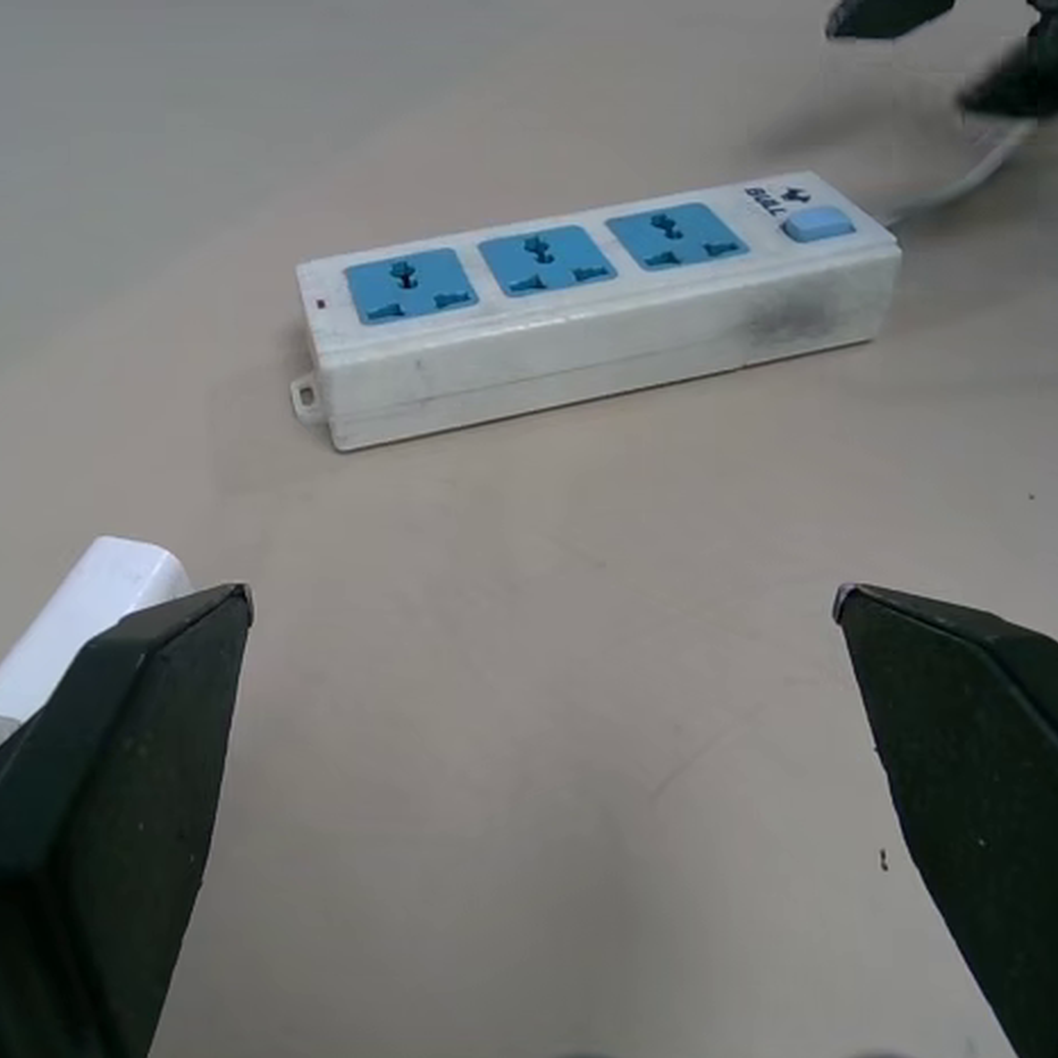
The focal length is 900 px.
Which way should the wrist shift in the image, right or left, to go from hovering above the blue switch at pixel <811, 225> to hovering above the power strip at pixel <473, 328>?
Left
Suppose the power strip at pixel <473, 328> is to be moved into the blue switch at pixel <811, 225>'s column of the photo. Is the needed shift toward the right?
Yes
